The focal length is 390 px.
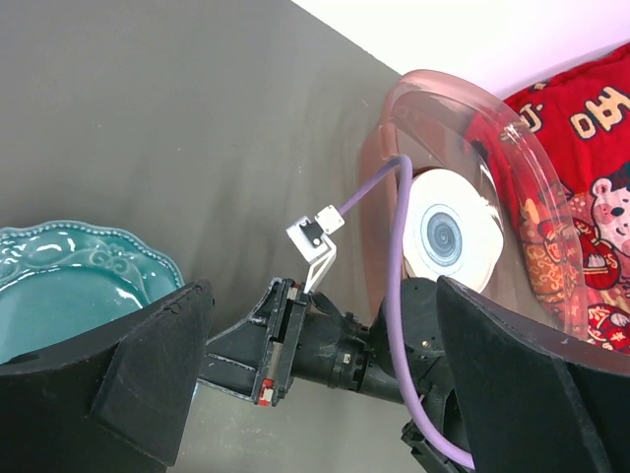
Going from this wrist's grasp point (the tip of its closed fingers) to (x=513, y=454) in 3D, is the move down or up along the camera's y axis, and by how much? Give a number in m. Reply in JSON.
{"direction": "down", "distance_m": 0.031}

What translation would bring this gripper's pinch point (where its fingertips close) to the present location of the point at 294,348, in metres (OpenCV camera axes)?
(-0.020, 0.066, 0.145)

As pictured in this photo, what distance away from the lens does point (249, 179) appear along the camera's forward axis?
0.428 m

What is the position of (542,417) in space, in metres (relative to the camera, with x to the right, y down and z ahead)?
(0.044, 0.035, 0.075)

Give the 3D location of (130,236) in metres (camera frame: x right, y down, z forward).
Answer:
(-0.156, 0.000, 0.315)

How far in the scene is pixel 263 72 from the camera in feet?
1.537

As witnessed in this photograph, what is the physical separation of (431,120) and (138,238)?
1.385 ft

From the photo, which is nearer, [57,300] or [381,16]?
[57,300]

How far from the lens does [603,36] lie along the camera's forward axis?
0.543 metres

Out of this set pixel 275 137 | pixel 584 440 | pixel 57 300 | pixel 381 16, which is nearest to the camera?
pixel 584 440

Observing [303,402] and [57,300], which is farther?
[303,402]

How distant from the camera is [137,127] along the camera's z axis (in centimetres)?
37.5

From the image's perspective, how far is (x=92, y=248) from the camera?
320mm

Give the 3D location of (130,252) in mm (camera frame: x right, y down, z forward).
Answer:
(-166, 14, 334)

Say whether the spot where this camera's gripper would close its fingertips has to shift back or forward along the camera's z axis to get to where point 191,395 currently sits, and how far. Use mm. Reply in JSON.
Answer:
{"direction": "back", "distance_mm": 22}

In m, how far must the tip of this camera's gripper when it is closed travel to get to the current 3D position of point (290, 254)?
0.288

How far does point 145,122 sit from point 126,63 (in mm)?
64

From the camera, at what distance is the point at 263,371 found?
0.970ft

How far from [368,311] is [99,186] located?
12.65 inches

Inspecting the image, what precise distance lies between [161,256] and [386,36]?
0.465 m

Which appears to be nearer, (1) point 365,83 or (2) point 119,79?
(2) point 119,79

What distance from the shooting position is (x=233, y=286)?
0.393m

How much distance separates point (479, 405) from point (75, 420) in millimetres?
97

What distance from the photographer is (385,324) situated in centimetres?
25.2

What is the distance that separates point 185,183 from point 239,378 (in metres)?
0.199

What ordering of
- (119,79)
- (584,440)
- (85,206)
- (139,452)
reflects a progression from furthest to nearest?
(119,79) > (85,206) > (139,452) > (584,440)

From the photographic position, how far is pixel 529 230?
64.7 cm
